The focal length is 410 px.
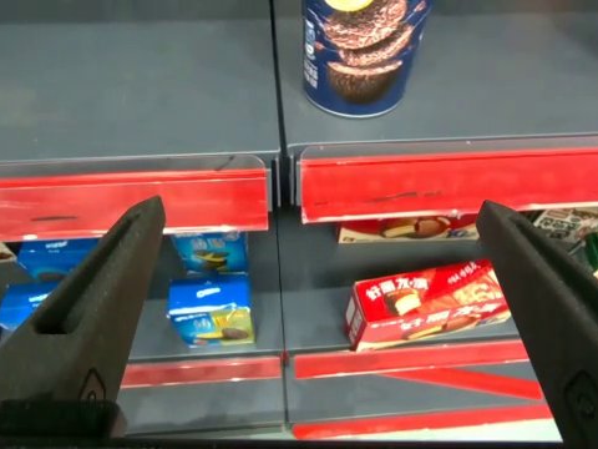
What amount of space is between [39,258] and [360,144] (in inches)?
17.23

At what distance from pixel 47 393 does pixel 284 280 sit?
1.748ft

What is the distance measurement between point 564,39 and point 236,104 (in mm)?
234

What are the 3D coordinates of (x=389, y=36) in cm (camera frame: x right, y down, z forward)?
(4.5, -9.4, 20.4)

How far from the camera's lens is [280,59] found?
0.28 metres

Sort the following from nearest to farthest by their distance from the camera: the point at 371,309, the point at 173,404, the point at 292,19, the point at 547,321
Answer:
the point at 547,321, the point at 292,19, the point at 371,309, the point at 173,404

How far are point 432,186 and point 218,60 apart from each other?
16.8cm

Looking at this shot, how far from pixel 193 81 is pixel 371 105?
12.0 cm

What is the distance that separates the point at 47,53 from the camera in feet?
0.94

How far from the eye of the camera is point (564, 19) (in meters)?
0.30

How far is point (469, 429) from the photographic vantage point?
0.86m

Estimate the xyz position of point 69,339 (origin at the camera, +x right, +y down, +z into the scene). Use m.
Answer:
(-0.042, 0.021, 0.074)

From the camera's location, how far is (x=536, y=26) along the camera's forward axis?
29.1 centimetres

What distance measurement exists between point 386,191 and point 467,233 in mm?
446

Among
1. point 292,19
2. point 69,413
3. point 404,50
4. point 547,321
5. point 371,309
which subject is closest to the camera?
point 69,413

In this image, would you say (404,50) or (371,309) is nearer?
(404,50)

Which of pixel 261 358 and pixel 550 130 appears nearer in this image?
pixel 550 130

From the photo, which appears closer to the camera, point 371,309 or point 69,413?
point 69,413

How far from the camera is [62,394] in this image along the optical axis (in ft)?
0.22

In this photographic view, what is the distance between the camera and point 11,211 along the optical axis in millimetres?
234

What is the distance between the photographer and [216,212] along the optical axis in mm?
239

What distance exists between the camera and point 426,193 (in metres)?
0.24

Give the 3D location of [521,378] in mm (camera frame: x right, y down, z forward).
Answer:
(457, 316, 835)
